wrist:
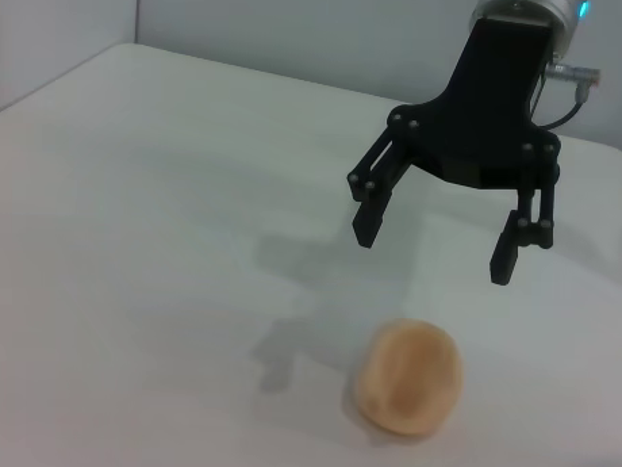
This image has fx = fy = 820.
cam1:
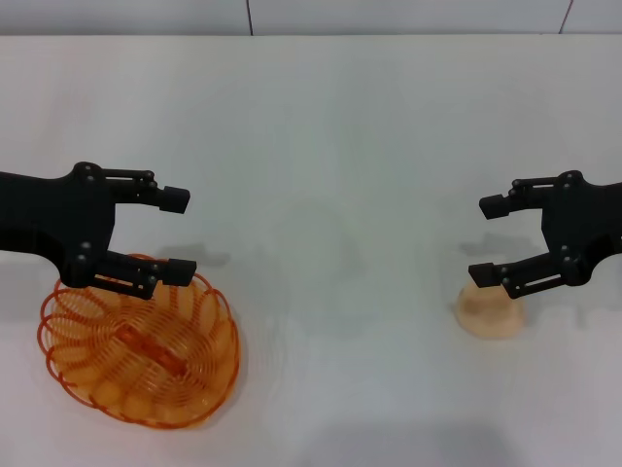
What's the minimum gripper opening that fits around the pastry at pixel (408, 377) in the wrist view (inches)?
About 2.2 inches across.
